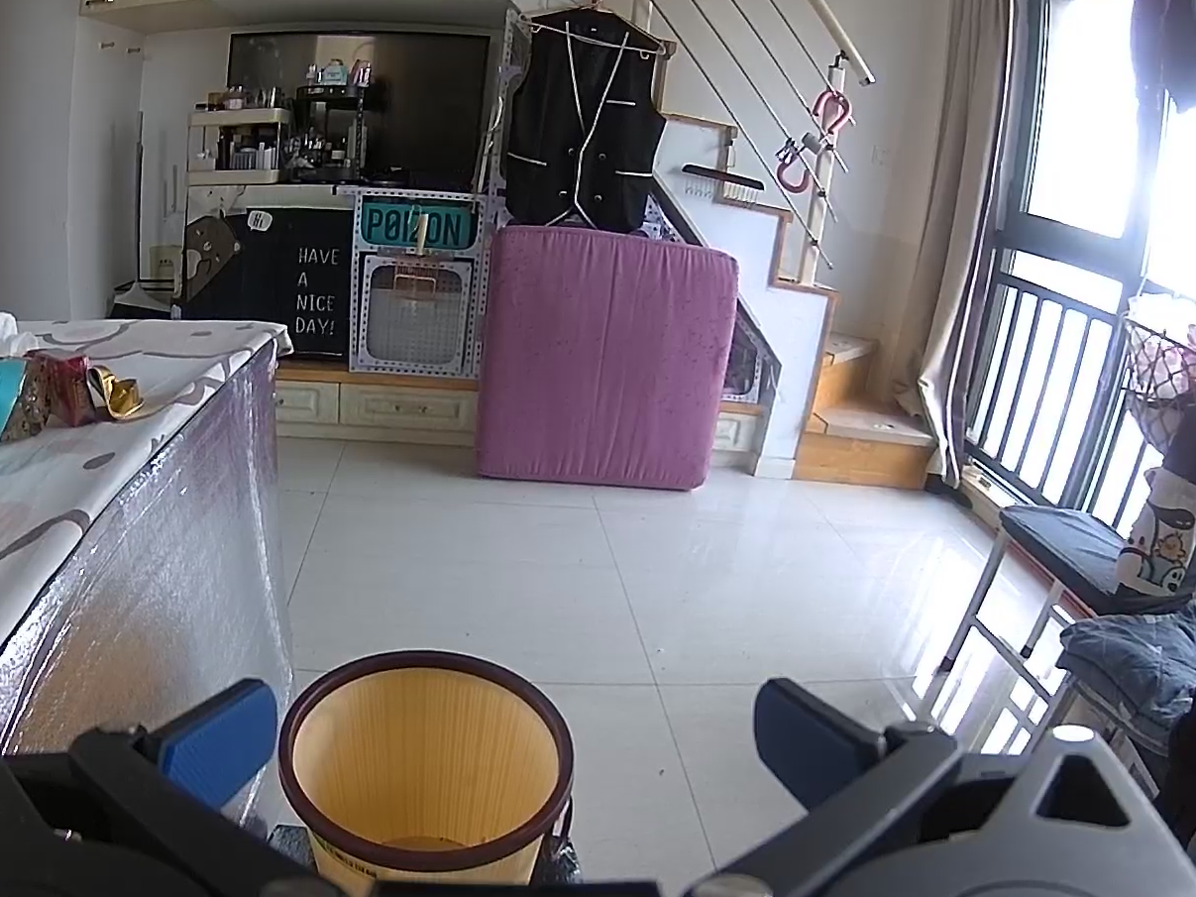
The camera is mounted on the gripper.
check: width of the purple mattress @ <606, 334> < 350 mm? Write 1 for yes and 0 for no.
0
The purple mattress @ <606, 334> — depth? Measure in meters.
2.107 m
